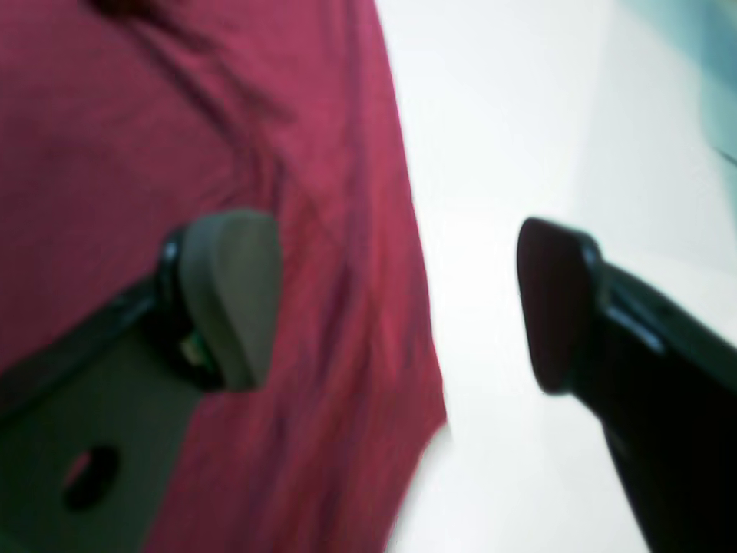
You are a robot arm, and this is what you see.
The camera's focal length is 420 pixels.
> Point (175, 206) or point (338, 140), which one's closer?
A. point (338, 140)
B. point (175, 206)
B
> Check whether the distance from the camera to point (497, 155) exceeds 19 cm.
A. Yes
B. No
A
> How much distance separates the camera from point (398, 153)?
A. 25.7 cm
B. 54.5 cm
A
> Estimate how far from the lens point (722, 289) is.
A. 45.9 cm
B. 31.4 cm
B
> dist point (241, 373) to point (434, 116)?
A. 8.1 cm
B. 4.8 cm
C. 13.8 cm
D. 23.6 cm
D
> Point (434, 116) closer than point (241, 373)?
A. No
B. Yes
A
